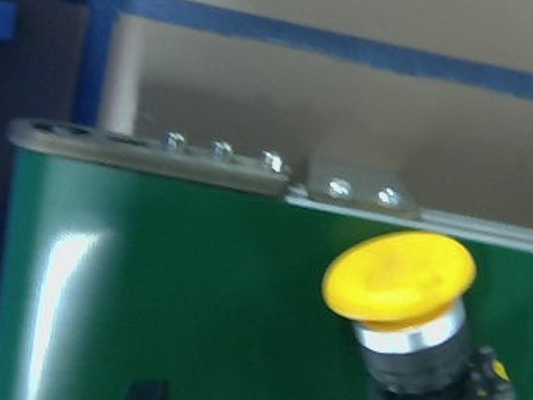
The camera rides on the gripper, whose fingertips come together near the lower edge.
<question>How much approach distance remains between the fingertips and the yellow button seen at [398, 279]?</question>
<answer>4.3 centimeters</answer>
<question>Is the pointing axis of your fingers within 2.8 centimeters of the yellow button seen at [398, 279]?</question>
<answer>yes</answer>
